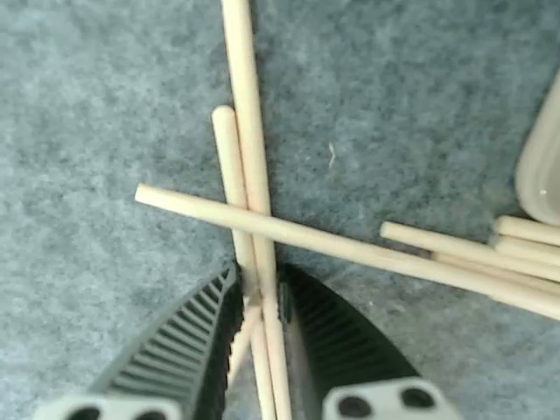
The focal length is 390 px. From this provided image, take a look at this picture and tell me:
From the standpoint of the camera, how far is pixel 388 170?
0.345 feet

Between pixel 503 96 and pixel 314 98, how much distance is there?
0.045 m

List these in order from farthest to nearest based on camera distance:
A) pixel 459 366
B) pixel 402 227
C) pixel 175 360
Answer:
1. pixel 459 366
2. pixel 402 227
3. pixel 175 360

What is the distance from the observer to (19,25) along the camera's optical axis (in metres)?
0.087

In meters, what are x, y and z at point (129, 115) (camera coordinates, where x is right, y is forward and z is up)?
(-0.037, 0.098, 0.024)

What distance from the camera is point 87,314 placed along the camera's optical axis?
0.134 m

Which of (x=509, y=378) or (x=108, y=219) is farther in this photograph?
(x=509, y=378)

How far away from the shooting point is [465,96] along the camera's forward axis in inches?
3.75

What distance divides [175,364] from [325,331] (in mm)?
35

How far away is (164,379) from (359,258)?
0.193 feet

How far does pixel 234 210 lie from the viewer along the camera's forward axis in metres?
0.109

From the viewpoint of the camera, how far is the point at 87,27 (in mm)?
88

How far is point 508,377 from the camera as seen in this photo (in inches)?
5.80

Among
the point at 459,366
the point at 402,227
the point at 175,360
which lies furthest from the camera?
the point at 459,366

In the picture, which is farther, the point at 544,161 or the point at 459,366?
the point at 459,366

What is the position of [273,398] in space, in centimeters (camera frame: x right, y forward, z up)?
(-0.2, 15.8, -7.5)

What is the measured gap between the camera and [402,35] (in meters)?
0.089

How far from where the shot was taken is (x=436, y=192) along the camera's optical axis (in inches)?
4.26

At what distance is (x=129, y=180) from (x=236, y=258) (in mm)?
38

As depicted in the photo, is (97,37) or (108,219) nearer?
(97,37)

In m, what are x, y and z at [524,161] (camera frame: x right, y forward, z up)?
(0.063, 0.102, 0.013)

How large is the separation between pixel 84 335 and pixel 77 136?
7.5 centimetres
